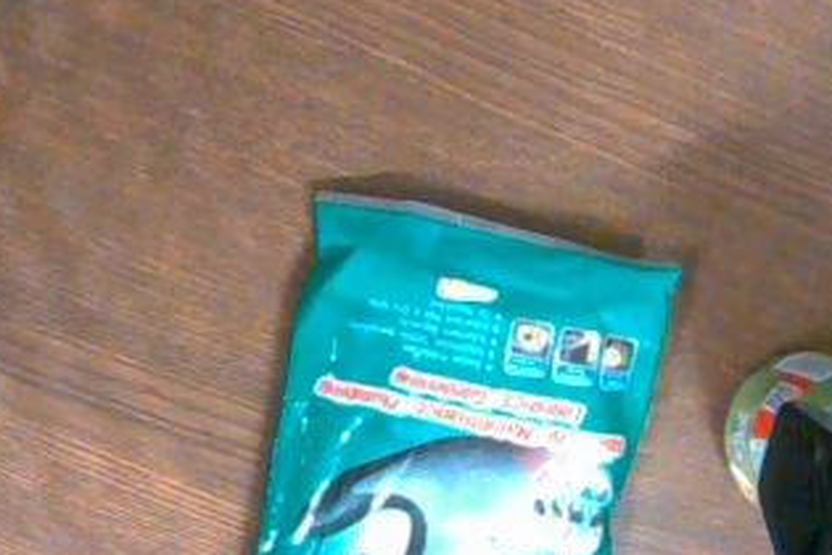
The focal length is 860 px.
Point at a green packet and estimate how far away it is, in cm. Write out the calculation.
Pixel: (482, 329)
Endpoints: (282, 406), (628, 470)
Size in the image = sqrt((628 - 282)**2 + (470 - 406)**2) = 352 px
True size ~ 12.8 cm
Depth = focal length * true size / size in the image = 860 * 12.8 / 352 = 31.3 cm
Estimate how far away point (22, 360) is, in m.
0.327
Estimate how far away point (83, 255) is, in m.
0.331
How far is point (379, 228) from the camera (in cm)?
32.3
